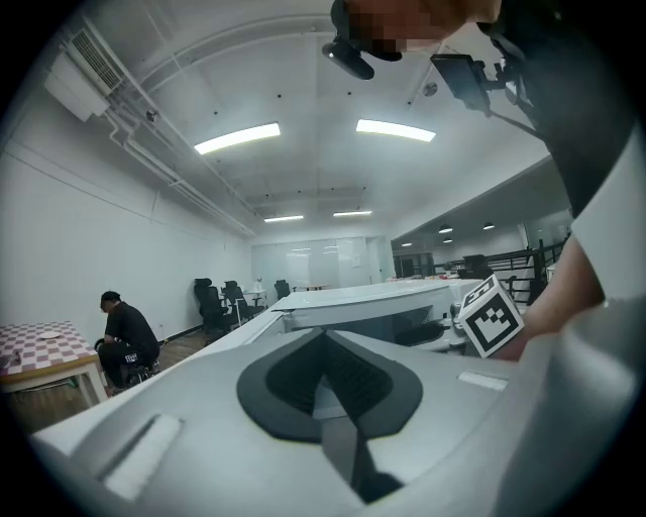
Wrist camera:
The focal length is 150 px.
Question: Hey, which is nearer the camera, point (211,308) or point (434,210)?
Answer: Point (211,308).

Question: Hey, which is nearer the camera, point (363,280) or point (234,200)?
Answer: Point (234,200).

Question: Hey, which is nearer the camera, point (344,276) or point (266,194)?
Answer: Point (266,194).

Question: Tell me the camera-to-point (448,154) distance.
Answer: Around 2.64 m.

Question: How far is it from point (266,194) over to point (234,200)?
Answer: Around 1.12 m.

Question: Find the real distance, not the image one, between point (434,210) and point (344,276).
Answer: Around 3.73 m.

